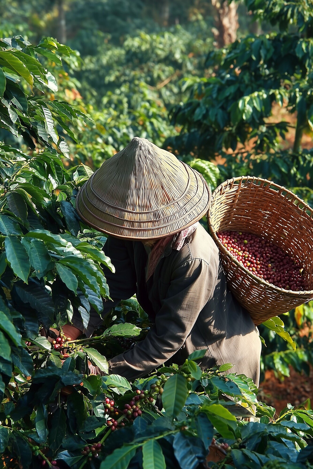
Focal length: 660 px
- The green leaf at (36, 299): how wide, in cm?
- ~6 centimeters
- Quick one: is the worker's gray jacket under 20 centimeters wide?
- no
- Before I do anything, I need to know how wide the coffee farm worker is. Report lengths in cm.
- ~49 centimeters
